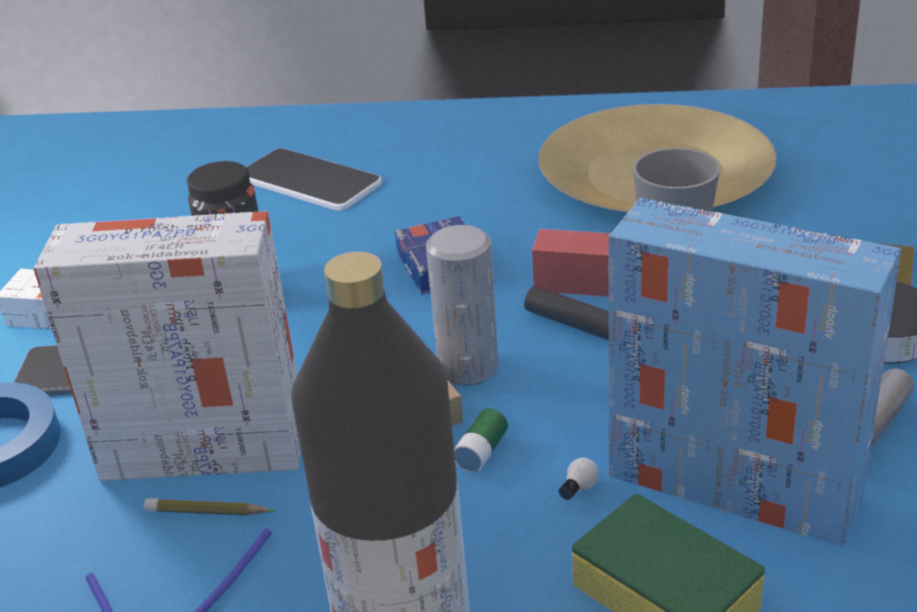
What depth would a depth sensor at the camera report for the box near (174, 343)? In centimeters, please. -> around 91.7 cm
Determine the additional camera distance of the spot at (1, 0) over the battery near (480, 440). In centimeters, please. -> around 310.5 cm
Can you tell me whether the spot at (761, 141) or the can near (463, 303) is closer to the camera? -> the can near (463, 303)
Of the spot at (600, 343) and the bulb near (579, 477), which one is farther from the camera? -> the spot at (600, 343)
